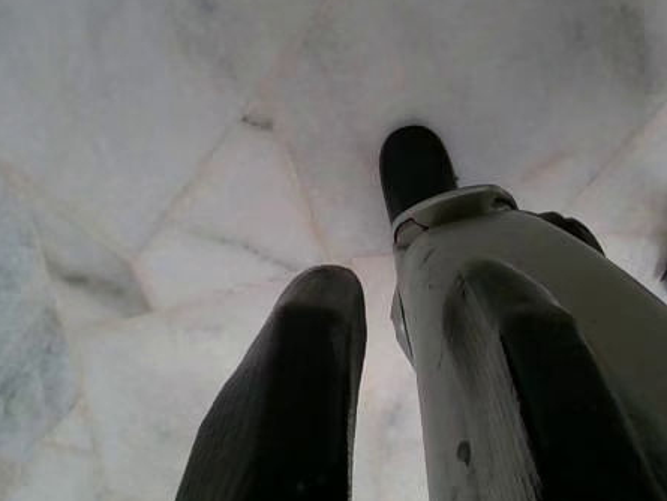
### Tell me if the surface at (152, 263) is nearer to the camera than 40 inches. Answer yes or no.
yes

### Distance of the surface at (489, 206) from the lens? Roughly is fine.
11 inches

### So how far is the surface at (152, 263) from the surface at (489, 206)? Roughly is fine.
19 inches

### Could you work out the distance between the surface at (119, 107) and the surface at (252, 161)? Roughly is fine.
6 inches

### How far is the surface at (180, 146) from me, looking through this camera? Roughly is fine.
25 inches

